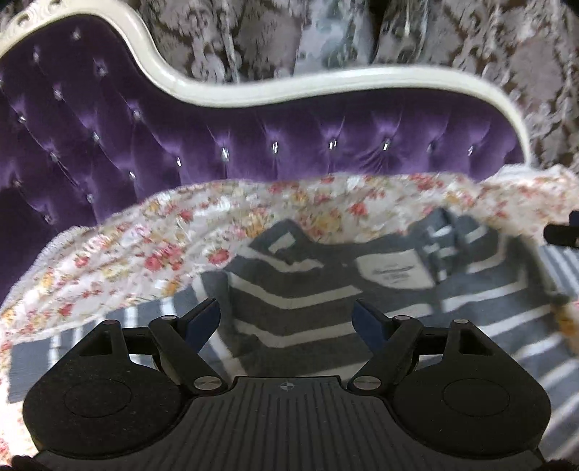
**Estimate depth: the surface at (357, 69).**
Around 37.0 cm

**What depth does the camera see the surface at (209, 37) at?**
Around 34.8 cm

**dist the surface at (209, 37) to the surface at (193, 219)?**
Around 31.7 cm

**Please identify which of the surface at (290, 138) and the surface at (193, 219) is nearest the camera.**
The surface at (193, 219)

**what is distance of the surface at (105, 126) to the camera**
Around 37.3 cm

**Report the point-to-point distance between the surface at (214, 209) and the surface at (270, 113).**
Around 18.6 cm

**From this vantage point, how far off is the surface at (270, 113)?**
Around 41.0 cm

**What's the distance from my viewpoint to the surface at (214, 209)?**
Around 37.3 cm

